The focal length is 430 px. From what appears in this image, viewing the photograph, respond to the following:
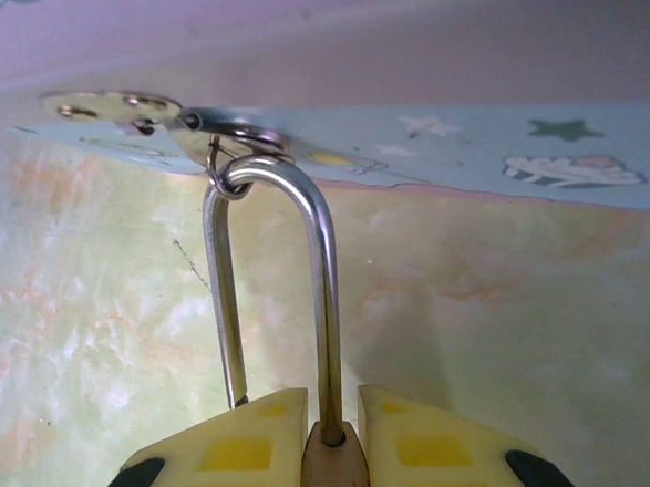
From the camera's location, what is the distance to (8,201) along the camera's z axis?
22.6 cm

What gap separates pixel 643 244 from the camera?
74 mm

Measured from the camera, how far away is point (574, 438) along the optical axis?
7.8 cm

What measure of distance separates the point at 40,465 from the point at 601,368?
213 mm

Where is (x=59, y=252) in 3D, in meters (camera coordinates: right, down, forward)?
(-0.118, 0.004, 0.190)

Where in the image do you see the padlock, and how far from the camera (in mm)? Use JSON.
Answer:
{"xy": [332, 466], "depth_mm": 75}

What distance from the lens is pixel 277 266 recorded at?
120 millimetres

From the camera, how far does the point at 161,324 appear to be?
0.478 ft

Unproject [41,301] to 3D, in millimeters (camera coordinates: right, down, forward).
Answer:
(-129, 26, 195)

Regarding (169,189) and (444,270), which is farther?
(169,189)

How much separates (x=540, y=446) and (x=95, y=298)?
0.160m

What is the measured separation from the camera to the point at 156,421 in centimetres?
14.3

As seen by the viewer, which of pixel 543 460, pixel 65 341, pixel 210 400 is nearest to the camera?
pixel 543 460

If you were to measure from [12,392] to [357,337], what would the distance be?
0.190 meters

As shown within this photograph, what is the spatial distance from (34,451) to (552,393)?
20.8 cm

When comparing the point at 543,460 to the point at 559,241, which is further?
the point at 559,241

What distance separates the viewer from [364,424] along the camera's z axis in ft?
0.248

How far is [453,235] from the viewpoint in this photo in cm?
9.3

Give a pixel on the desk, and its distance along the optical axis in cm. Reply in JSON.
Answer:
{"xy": [499, 303], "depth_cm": 8.7}
